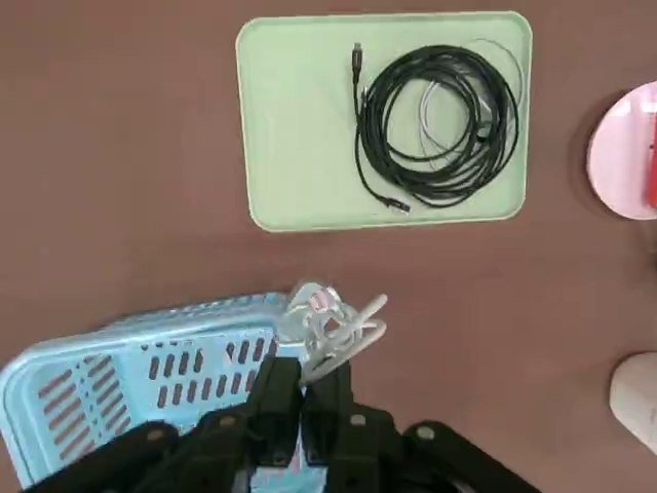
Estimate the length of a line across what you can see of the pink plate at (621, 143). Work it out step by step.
Actual span ≈ 15.9 cm
Edges: (622, 98), (622, 215)
Span in the image = 215 − 98 = 117 px
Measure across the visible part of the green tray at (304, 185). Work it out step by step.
Actual span ≈ 38.1 cm
Edges: (242, 125), (528, 117)
Span in the image = √((528 − 242)² + (125 − 117)²) = 286 px
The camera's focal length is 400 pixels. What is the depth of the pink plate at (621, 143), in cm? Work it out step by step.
Distance = focal length × actual span ÷ span in the image = 400 × 15.9 ÷ 117 = 54.4 cm
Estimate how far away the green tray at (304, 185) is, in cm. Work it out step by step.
Distance = focal length × actual span ÷ span in the image = 400 × 38.1 ÷ 286 = 53.3 cm
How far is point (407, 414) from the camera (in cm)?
61.4
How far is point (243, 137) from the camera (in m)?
0.516
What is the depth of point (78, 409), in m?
0.469
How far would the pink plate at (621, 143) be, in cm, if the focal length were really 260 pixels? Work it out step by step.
Distance = focal length × actual span ÷ span in the image = 260 × 15.9 ÷ 117 = 35.3 cm
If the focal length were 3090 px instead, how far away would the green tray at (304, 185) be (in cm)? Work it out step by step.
Distance = focal length × actual span ÷ span in the image = 3090 × 38.1 ÷ 286 = 411.6 cm
